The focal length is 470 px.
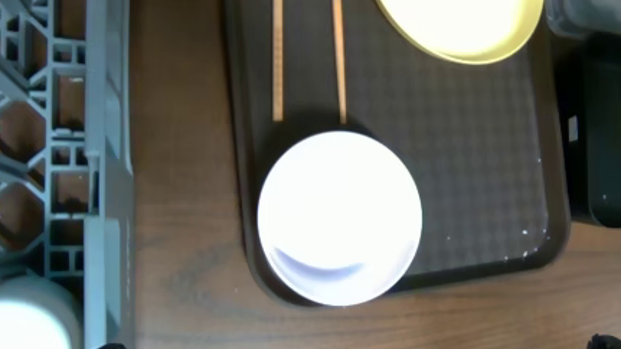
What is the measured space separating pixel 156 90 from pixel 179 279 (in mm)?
136

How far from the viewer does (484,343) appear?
0.393m

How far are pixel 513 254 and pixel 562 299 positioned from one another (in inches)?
2.81

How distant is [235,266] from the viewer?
1.140 ft

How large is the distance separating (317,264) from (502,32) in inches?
10.85

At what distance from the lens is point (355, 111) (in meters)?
0.385

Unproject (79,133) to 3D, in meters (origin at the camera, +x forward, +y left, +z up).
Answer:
(0.318, 0.148, 0.026)

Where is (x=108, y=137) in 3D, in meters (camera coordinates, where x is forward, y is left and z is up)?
(0.255, 0.104, 0.019)

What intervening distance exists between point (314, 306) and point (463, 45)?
0.264 m

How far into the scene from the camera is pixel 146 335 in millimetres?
327

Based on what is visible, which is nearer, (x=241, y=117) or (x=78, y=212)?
(x=78, y=212)

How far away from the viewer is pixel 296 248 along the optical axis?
35.3 centimetres

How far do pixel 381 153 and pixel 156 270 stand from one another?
178 mm

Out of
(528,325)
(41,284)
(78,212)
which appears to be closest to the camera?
(41,284)

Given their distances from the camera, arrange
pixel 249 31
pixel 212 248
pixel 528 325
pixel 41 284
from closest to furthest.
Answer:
pixel 41 284
pixel 212 248
pixel 249 31
pixel 528 325

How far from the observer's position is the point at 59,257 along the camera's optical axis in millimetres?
306

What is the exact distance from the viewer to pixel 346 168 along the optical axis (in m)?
0.351

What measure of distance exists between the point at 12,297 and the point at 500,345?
1.197 ft

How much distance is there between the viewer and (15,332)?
0.220m

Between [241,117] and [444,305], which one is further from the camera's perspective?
[444,305]

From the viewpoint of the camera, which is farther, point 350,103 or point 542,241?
point 542,241

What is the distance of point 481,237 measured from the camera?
403 mm

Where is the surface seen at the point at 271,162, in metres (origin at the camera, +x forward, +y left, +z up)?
(0.362, 0.029, 0.009)
